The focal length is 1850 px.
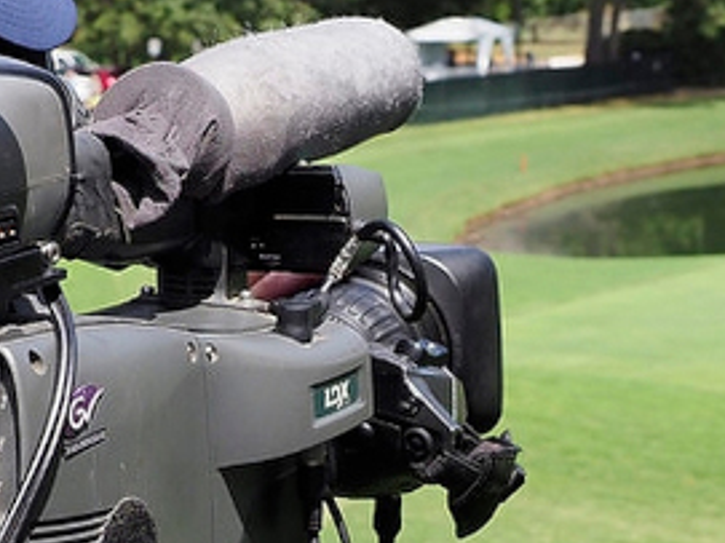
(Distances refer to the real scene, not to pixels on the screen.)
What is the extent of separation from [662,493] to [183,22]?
4230cm

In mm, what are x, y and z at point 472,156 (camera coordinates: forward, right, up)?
(35062, 2067, 2173)

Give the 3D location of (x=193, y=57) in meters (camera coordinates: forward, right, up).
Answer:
(1.57, -0.14, 0.18)

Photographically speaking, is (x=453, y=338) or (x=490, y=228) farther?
(x=490, y=228)

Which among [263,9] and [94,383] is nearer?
[94,383]

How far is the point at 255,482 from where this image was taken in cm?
157

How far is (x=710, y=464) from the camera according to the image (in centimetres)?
875

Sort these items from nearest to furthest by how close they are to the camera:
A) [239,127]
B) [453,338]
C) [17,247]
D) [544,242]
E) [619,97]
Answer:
[17,247] → [239,127] → [453,338] → [544,242] → [619,97]

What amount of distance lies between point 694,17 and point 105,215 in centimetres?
5007

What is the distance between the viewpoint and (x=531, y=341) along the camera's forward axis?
13.3 meters

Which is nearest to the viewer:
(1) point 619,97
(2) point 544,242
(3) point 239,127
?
(3) point 239,127

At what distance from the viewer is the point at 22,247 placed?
1.25 m

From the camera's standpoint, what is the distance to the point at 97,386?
4.25 feet

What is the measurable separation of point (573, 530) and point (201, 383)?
6.10 meters

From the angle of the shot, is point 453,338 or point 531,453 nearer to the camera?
point 453,338

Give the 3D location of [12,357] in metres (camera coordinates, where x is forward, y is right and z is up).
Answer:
(1.22, -0.23, -0.06)

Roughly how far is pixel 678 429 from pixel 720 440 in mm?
276

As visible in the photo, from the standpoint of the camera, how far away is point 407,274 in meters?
2.01

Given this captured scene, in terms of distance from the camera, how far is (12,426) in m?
1.22

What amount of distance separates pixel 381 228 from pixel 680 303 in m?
13.8

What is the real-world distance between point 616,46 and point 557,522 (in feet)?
153

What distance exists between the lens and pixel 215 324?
1642mm

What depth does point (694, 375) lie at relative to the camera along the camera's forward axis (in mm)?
11689
